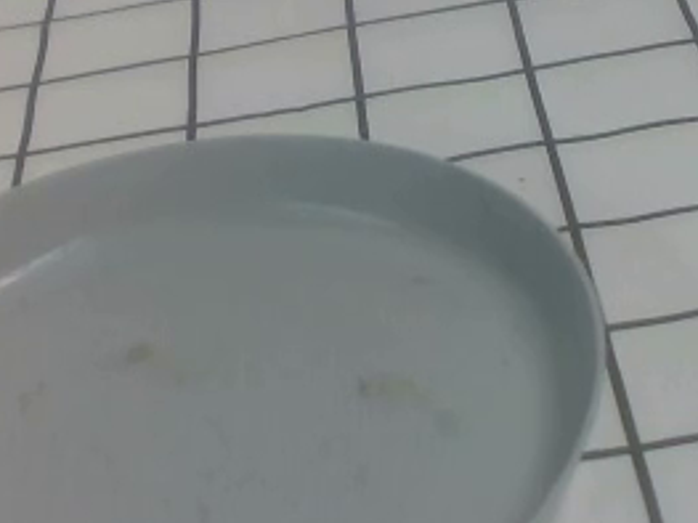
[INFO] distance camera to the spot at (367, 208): 40.2 centimetres.
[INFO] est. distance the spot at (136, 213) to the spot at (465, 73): 10.6 centimetres.
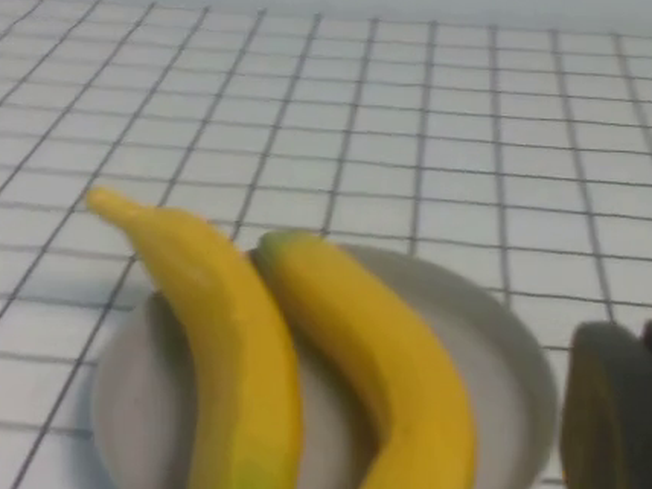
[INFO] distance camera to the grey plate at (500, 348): 40.2 centimetres.
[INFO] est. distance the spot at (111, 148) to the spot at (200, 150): 5.6 centimetres.
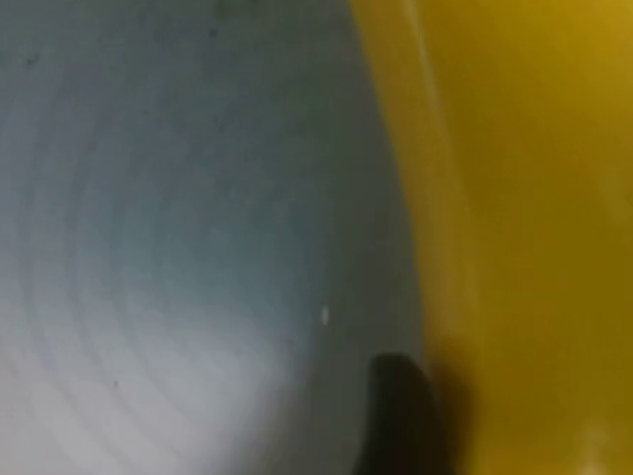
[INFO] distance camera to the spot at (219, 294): 14.5 centimetres.
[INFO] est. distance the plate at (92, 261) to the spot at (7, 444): 3.6 centimetres.
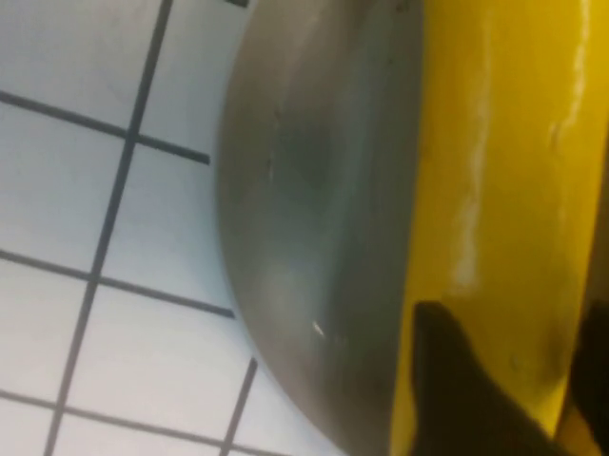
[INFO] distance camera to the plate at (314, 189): 15.7 centimetres.
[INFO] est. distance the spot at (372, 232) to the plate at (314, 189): 2.0 centimetres.
